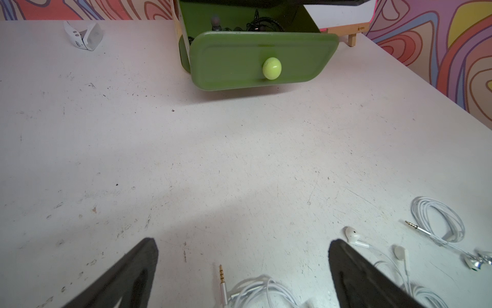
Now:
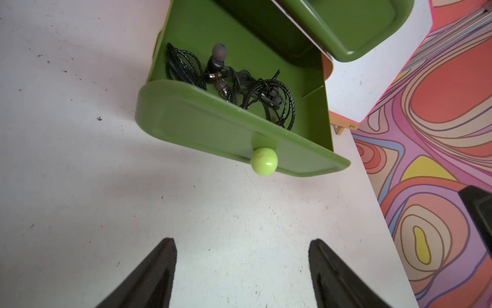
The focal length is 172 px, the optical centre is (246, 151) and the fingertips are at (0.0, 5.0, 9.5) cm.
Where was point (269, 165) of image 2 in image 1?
[275, 67]
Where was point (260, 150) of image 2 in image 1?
[266, 61]
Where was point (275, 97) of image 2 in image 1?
[265, 29]
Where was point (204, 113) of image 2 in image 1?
[224, 47]
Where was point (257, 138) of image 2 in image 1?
[261, 53]
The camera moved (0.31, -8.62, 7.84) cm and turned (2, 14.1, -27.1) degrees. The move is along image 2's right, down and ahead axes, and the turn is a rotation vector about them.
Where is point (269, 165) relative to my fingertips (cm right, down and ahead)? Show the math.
In image 1: (275, 67)
Lens distortion: small, but non-square pixels can throw off triangulation
Estimated depth: about 14.2 cm
Right of the camera = (x - centre x) * depth / focal length = (269 - 246) * 14.2 / 172 = 1.9 cm
Down from the camera = (y - centre y) * depth / focal length = (165 - 151) * 14.2 / 172 = 1.2 cm
From the fingertips = (right, down, depth) - fingertips = (1.9, 1.2, 14.2) - (0.0, 5.0, 9.5) = (1.9, -3.8, 4.7) cm
If I closed now, would that point be between the fingertips? no
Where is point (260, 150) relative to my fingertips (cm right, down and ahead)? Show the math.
In image 1: (266, 61)
Lens distortion: small, but non-square pixels can throw off triangulation
Estimated depth: about 14.3 cm
Right of the camera = (x - centre x) * depth / focal length = (260 - 246) * 14.3 / 172 = 1.2 cm
Down from the camera = (y - centre y) * depth / focal length = (150 - 151) * 14.3 / 172 = -0.1 cm
From the fingertips = (right, down, depth) - fingertips = (1.2, -0.1, 14.3) - (0.0, 5.0, 9.5) = (1.2, -5.1, 4.8) cm
If I closed now, would that point be between the fingertips? no
